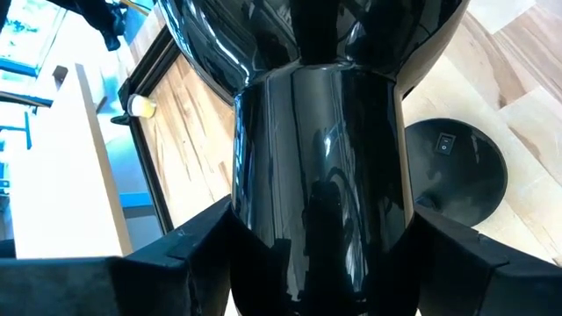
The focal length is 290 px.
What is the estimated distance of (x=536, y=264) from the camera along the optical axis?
0.196ft

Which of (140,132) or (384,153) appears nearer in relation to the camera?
(384,153)

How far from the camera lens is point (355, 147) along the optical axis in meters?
0.073

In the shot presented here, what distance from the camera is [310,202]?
0.235 feet

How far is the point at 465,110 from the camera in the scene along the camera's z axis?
31.8cm

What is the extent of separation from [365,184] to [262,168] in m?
0.027

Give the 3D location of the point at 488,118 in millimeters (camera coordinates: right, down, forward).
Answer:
(223, -47, 306)

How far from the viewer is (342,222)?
71mm

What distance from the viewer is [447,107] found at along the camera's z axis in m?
0.329

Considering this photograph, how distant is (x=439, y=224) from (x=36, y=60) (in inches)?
146.73

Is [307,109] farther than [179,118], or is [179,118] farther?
[179,118]

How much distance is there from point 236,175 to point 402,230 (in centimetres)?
4.9

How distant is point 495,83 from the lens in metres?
0.304

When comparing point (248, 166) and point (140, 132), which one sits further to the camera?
point (140, 132)

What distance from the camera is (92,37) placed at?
2380 mm

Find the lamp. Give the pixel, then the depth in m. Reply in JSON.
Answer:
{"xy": [320, 176], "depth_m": 0.072}

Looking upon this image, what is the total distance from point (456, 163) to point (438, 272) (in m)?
0.257

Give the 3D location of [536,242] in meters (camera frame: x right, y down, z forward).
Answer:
(0.251, 0.081, 0.279)
